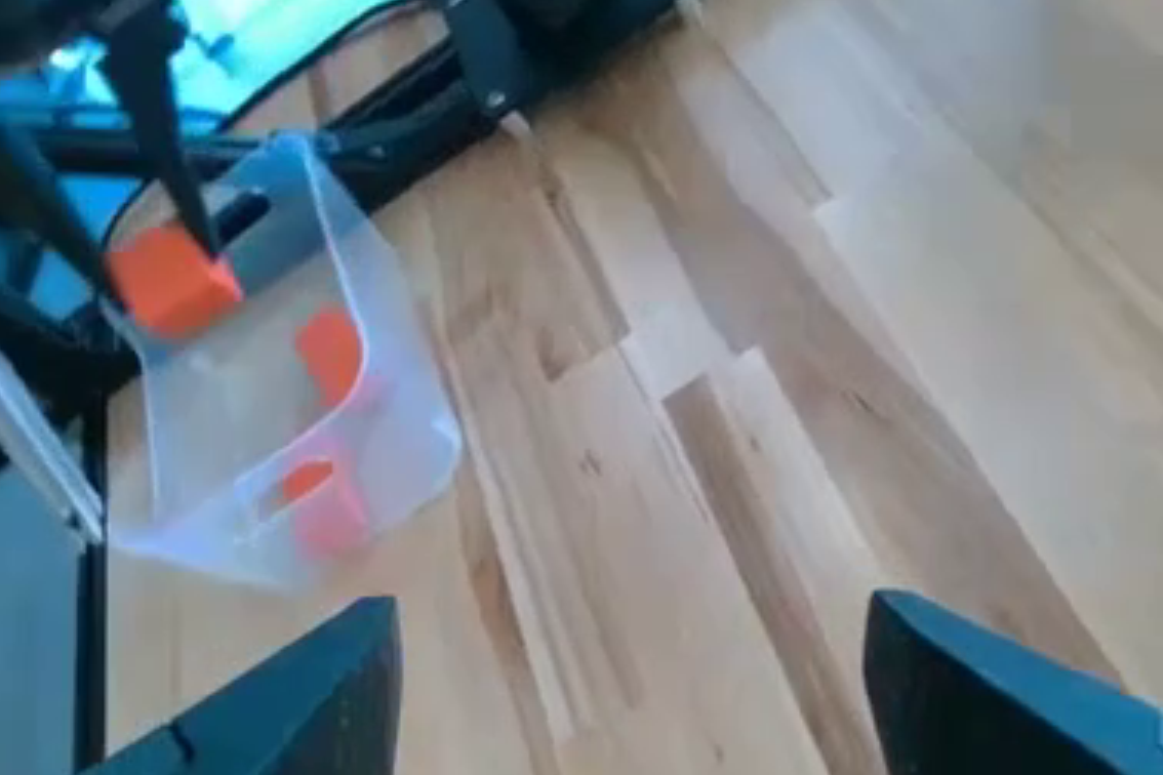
Question: Exceeds 20 millimetres in width: the held cube at column 186, row 281? Reply YES or NO.
Answer: YES

